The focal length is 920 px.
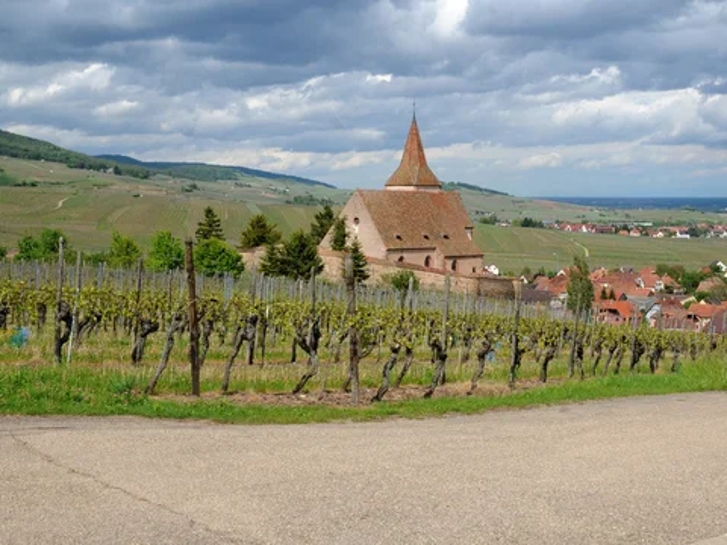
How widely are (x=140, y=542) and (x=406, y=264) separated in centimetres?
6487

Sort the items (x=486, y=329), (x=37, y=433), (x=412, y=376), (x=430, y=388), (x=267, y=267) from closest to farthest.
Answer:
(x=37, y=433) < (x=430, y=388) < (x=412, y=376) < (x=486, y=329) < (x=267, y=267)

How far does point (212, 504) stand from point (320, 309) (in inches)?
678

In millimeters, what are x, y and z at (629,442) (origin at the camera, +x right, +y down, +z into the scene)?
(3902, 2501, 13507)

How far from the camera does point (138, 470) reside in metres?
10.1

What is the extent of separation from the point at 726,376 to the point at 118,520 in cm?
2033

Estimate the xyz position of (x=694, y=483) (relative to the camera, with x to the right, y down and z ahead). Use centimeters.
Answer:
(402, 257, 1118)

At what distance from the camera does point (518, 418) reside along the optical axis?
15.6 meters

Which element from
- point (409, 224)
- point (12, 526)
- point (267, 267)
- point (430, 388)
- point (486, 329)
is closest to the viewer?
point (12, 526)

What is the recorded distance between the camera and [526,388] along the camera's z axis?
21.5m

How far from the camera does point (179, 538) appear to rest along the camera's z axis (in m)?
8.01

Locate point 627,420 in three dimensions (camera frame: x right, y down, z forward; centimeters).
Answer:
(453, 253, 1576)

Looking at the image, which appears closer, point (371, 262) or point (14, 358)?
point (14, 358)

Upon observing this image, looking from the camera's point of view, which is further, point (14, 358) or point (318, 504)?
point (14, 358)

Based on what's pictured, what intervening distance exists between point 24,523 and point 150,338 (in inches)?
807

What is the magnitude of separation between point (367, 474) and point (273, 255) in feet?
180

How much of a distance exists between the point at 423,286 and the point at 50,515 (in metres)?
62.1

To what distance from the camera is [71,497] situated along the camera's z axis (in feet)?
29.1

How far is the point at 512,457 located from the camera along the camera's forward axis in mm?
11922

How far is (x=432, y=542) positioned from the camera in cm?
838

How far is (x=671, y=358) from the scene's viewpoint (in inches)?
1510

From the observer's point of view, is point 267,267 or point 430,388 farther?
point 267,267

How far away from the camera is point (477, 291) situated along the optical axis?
6831 centimetres
